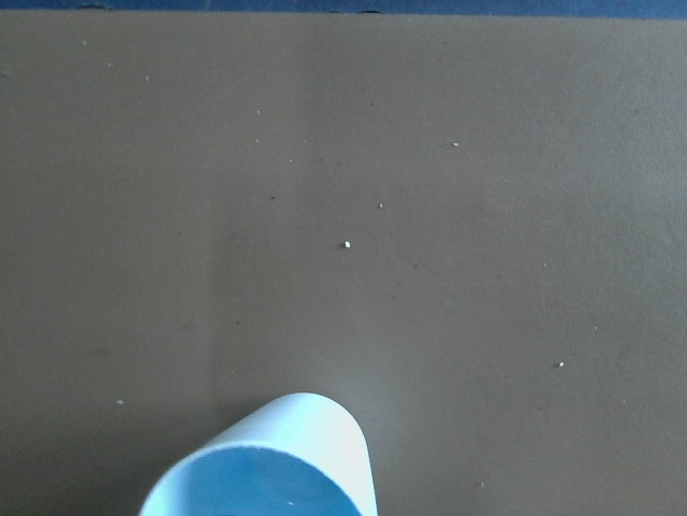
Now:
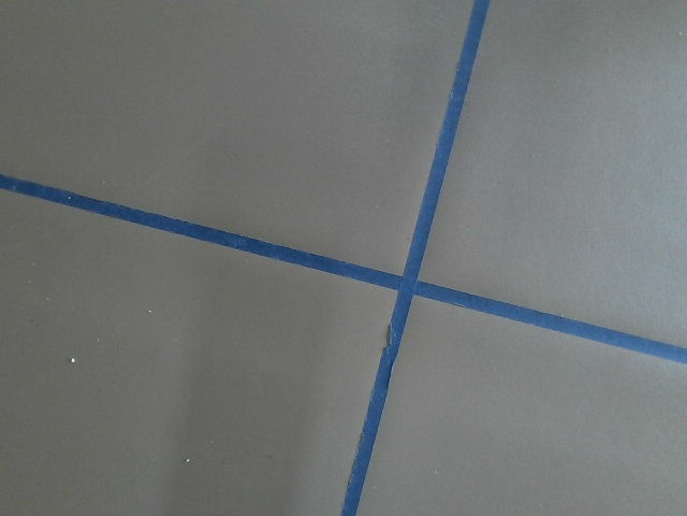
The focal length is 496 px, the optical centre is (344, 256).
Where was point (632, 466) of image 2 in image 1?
out of view
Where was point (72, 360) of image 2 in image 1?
[345, 246]
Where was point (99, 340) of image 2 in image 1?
[381, 207]
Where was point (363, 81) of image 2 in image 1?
out of view
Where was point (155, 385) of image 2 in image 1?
[482, 258]
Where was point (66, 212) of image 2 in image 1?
[294, 22]
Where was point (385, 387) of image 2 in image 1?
out of view
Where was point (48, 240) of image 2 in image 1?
[275, 71]
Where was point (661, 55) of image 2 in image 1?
out of view
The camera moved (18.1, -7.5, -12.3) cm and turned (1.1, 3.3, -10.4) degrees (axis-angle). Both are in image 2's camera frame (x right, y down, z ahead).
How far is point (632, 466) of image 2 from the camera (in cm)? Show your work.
In image 1: out of view, so can't triangulate
Estimated depth ≈ 33.3 cm
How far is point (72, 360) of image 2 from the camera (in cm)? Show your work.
In image 1: (345, 246)
Lens distortion: small
With the camera's turn undone = (345, 246) rotated by (-1.1, -3.3, 10.4) degrees = (317, 253)
Disparity in x = 317 − 72 = 245 px
Pixels from centre = 317 − 344 = -27 px
Depth = (focal length × move right − pixels from centre × move ahead) / disparity = (496 × 18.1 − (-27) × (-12.3)) / 245 = (8977.6 − 332.1) / 245 = 8645.5 / 245 = 35.3 cm
